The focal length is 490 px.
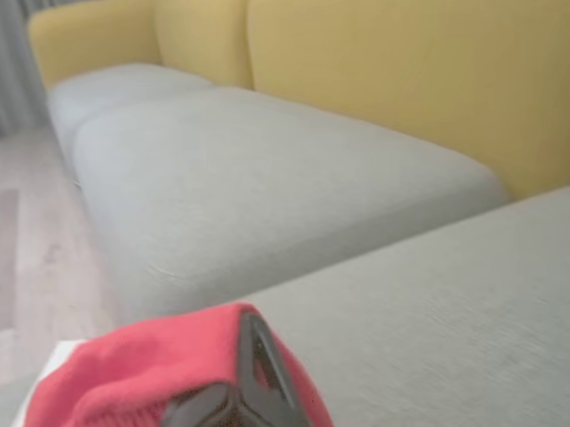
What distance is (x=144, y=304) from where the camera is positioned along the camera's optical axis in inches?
23.59

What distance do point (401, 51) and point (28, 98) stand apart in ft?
10.089

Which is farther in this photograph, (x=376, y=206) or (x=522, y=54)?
(x=522, y=54)

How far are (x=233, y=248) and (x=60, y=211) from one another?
4.536 feet

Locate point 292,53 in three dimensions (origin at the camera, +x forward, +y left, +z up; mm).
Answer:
(1360, -16, 416)

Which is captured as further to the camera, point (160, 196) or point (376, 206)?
point (160, 196)

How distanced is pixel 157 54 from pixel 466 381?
2.666m

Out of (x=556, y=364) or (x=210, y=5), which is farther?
(x=210, y=5)

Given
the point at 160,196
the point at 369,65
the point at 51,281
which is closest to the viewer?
the point at 160,196

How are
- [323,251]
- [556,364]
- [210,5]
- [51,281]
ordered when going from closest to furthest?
[556,364], [323,251], [51,281], [210,5]

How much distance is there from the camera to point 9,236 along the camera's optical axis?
1.588m

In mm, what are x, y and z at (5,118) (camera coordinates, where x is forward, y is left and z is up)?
(3239, 1912, 663)

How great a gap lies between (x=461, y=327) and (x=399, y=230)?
314 mm

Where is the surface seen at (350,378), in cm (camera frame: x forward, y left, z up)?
(31.5, -4.4, -10.9)

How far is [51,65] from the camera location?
8.291ft

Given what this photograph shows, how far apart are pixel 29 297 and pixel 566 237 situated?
120.0cm

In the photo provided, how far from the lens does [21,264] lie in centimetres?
139.0

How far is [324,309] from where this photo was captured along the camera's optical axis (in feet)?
1.314

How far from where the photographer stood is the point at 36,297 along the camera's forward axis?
47.10 inches

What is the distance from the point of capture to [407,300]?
15.58 inches

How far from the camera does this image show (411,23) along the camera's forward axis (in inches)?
36.54

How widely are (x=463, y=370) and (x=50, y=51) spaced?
2728mm

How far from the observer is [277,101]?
1.218m
